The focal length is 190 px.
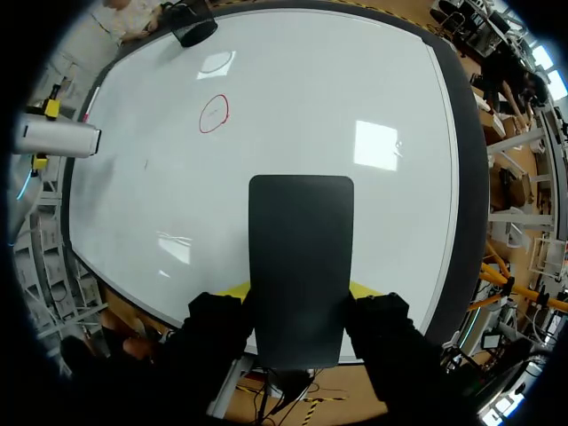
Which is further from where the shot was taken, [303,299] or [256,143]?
[256,143]

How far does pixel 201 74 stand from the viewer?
0.20 m

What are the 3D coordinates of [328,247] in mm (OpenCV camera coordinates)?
(16, 16, 85)

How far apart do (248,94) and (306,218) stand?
203mm

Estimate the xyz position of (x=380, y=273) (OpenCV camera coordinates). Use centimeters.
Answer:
(10.0, 7.1, 19.6)

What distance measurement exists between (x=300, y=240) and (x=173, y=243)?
0.21 m

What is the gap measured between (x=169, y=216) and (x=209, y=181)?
0.08m

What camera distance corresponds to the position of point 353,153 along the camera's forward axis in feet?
0.64

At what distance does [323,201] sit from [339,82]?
0.20m

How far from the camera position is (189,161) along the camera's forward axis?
0.671ft

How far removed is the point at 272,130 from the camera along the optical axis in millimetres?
198

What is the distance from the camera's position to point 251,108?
19.9 cm

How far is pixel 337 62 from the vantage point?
0.630 feet

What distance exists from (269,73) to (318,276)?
24.9 centimetres

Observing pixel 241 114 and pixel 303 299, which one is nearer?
pixel 303 299

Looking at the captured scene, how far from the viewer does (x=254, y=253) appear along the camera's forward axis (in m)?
0.09

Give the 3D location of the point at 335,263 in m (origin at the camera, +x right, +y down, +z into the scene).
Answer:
(0.019, 0.024, 0.086)

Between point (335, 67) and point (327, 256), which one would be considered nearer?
point (327, 256)

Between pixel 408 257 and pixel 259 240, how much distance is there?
0.19 m

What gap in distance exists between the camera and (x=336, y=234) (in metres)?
0.09

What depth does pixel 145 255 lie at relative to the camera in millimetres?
212
